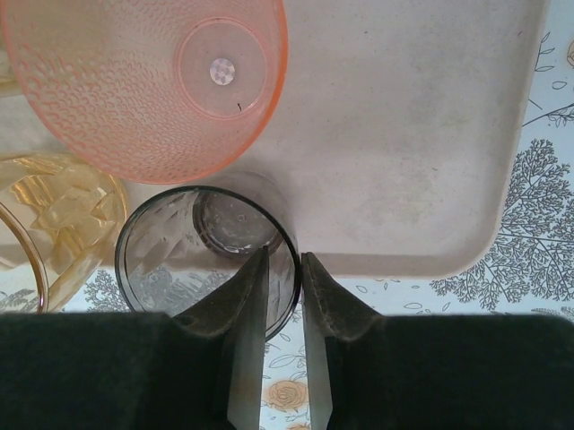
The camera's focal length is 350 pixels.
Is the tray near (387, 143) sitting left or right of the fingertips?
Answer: Right.
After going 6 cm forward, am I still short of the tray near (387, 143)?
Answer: Yes.
